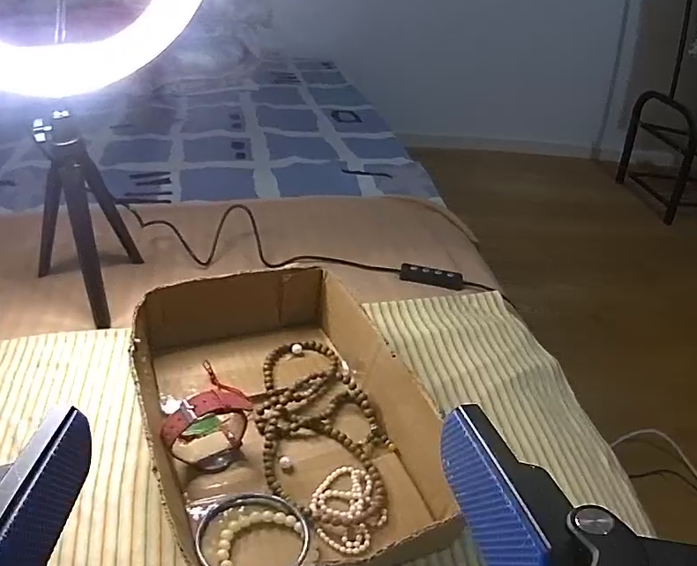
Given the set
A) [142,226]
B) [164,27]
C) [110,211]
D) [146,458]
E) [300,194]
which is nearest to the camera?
[146,458]

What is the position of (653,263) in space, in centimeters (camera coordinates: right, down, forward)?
(88.5, -5.0, 139.2)

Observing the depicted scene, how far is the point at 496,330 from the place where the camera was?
513mm

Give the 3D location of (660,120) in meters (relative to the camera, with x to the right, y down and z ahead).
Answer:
(1.233, -0.605, 1.796)

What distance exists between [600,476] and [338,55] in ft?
5.143

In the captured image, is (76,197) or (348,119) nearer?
(76,197)

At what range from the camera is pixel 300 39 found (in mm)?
1599

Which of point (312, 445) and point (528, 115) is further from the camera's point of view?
point (528, 115)

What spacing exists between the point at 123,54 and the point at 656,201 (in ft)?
6.246

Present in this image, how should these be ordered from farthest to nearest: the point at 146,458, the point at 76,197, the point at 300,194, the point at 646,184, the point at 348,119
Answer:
the point at 646,184
the point at 348,119
the point at 300,194
the point at 76,197
the point at 146,458

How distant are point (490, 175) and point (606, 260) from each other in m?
0.535

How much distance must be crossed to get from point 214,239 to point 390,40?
1316 mm

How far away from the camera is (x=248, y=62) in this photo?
1.163 m

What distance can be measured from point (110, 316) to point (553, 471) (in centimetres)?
41.9

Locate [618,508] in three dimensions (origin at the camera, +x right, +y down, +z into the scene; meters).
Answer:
(0.214, 0.172, 0.360)

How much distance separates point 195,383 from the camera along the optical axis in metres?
0.412

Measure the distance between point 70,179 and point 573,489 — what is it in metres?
0.496

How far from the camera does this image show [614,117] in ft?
6.373

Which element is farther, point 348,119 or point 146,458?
point 348,119

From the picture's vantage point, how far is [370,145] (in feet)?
3.191

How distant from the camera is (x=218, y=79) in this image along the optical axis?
3.847 feet

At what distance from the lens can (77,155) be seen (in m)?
0.435

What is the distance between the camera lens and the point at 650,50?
70.68 inches
